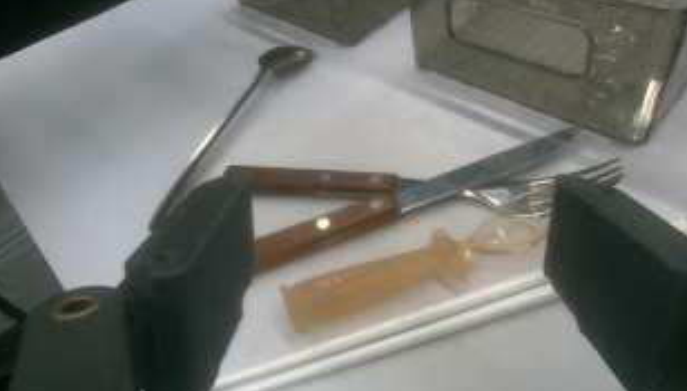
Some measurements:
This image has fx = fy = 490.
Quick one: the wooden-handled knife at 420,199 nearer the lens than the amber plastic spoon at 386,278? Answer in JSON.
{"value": false}
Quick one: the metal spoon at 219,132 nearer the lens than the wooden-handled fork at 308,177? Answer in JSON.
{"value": false}
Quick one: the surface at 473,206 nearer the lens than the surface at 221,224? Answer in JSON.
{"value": false}
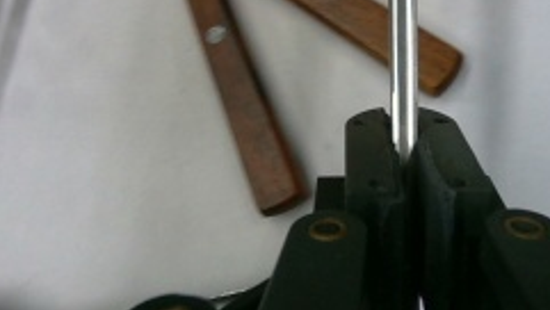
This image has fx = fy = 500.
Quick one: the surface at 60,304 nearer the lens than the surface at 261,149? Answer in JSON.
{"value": false}
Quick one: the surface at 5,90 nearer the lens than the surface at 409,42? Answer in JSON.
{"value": false}
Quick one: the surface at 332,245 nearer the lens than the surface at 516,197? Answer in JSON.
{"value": true}
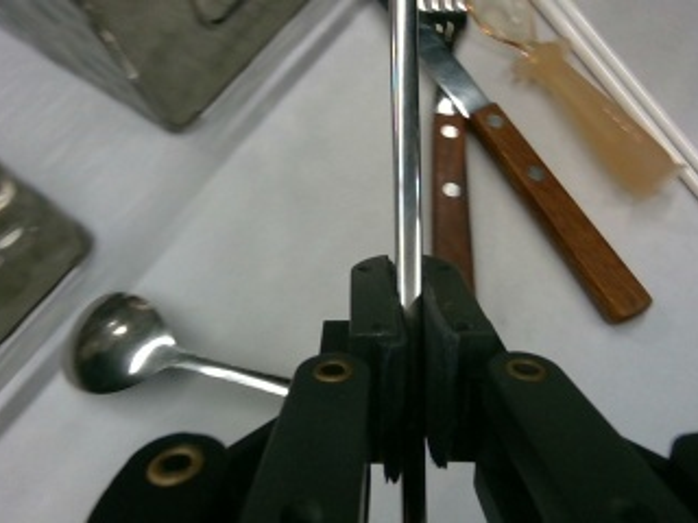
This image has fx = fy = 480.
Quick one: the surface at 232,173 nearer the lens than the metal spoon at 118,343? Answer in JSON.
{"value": false}
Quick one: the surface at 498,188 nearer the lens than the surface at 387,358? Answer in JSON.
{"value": false}
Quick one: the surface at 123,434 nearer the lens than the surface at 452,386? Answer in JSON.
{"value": false}
